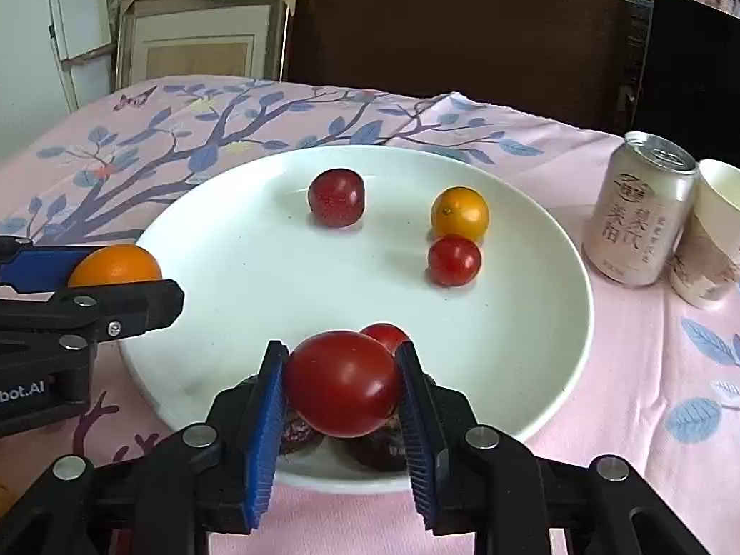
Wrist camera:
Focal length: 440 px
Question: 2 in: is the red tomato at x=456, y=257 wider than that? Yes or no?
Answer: no

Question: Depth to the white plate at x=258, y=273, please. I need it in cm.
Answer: Maybe 26 cm.

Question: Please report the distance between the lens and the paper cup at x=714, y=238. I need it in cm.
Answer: Depth: 20 cm.

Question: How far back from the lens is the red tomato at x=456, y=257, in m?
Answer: Its depth is about 0.24 m.

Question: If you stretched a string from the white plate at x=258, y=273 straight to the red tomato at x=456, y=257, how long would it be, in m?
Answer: 0.12 m

